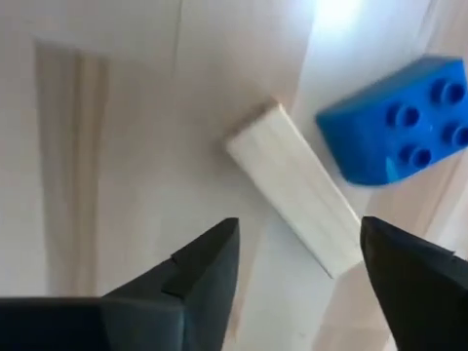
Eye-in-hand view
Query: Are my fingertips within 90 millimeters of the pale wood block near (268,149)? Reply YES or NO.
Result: YES
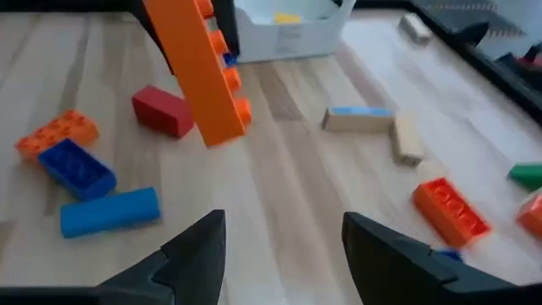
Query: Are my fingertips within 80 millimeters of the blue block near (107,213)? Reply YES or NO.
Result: NO
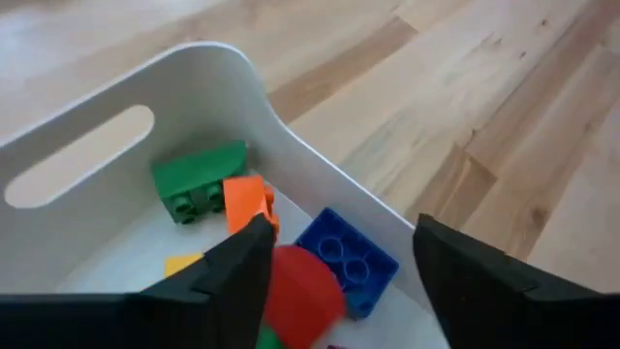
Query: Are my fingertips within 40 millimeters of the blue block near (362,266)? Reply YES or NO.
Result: NO
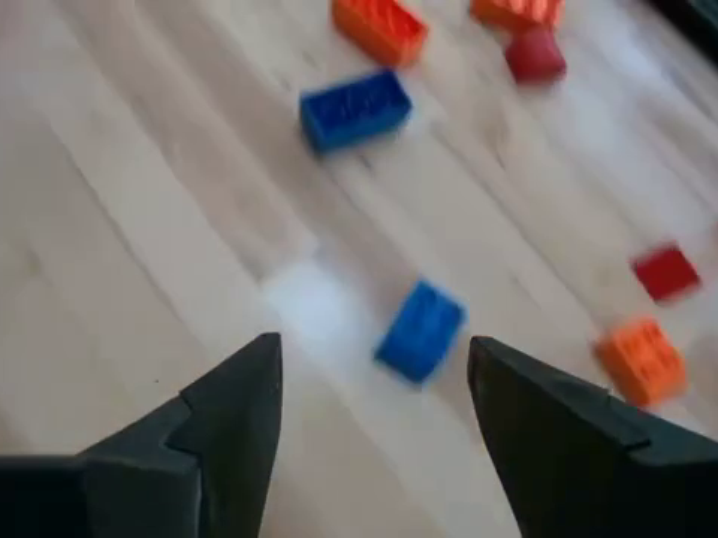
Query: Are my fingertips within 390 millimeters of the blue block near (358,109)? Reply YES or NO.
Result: YES
